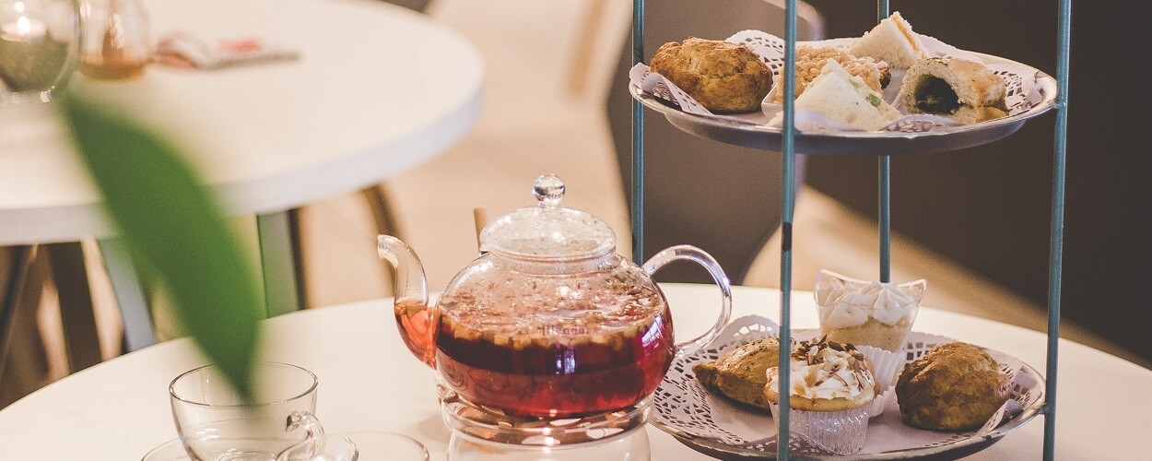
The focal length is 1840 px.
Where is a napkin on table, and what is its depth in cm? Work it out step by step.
Position in the image: (217, 52)
Edges: (157, 51), (299, 53)
Apparent span = sqrt((299 - 157)**2 + (53 - 51)**2) = 142 px
Physical span ~ 14.0 cm
Depth = focal length * physical span / apparent span = 1840 * 14.0 / 142 = 181.4 cm
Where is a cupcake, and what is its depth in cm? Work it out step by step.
Position in the image: (866, 310)
Edges: (816, 302), (915, 316)
Apparent span = sqrt((915 - 816)**2 + (316 - 302)**2) = 100 px
Physical span ~ 6.6 cm
Depth = focal length * physical span / apparent span = 1840 * 6.6 / 100 = 121.4 cm
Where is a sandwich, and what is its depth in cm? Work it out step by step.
Position in the image: (844, 100)
Edges: (805, 90), (901, 115)
Apparent span = sqrt((901 - 805)**2 + (115 - 90)**2) = 99 px
Physical span ~ 5.9 cm
Depth = focal length * physical span / apparent span = 1840 * 5.9 / 99 = 109.7 cm
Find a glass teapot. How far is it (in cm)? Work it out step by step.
Position in the image: (547, 313)
Edges: (395, 307), (727, 321)
Apparent span = sqrt((727 - 395)**2 + (321 - 307)**2) = 332 px
Physical span ~ 20.0 cm
Depth = focal length * physical span / apparent span = 1840 * 20.0 / 332 = 110.8 cm
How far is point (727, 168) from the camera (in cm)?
194.4
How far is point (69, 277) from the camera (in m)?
2.073
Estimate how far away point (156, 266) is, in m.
0.522
